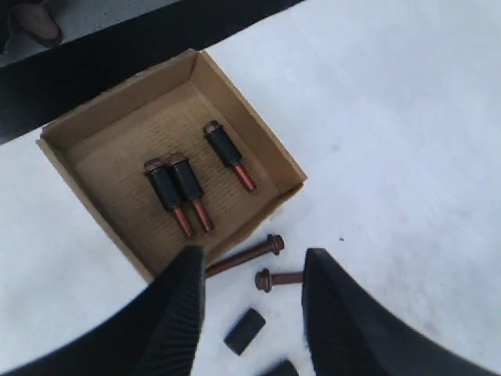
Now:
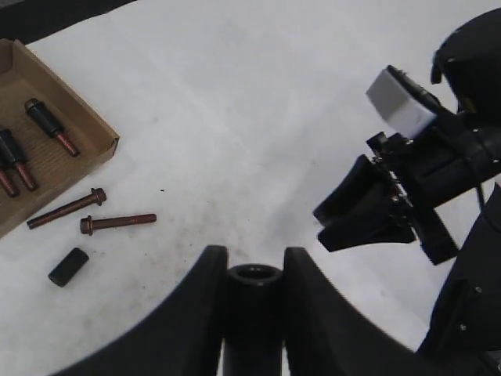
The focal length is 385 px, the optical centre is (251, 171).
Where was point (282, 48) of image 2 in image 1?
[486, 52]
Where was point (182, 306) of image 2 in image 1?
on the gripper
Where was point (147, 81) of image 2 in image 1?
[327, 95]
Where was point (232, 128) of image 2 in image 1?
[422, 160]
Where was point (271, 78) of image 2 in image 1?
[471, 93]
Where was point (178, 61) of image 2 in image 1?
[362, 70]
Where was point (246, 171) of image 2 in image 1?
[438, 220]
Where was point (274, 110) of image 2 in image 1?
[473, 137]
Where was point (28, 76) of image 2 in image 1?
[206, 91]
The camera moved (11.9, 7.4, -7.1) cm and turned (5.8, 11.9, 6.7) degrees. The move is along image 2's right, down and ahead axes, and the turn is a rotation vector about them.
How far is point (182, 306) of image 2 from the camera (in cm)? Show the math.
In image 1: it moves with the camera, so can't triangulate
Depth by eye ≈ 8.1 cm
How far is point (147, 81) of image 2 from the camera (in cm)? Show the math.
In image 1: (327, 95)
Lens distortion: small
Without the rotation = (327, 95) rotated by (-5.8, -11.9, -6.7) degrees = (239, 132)
Parallax in x = 239 − 147 = 92 px
Pixels from centre = 239 − 251 = -12 px
Depth = (focal length × move right − pixels from centre × move ahead) ÷ parallax = (385 × 11.9 − (-12) × (-7.1)) ÷ 92 = (4581.5 − 85.2) ÷ 92 = 4496.3 ÷ 92 = 48.9 cm
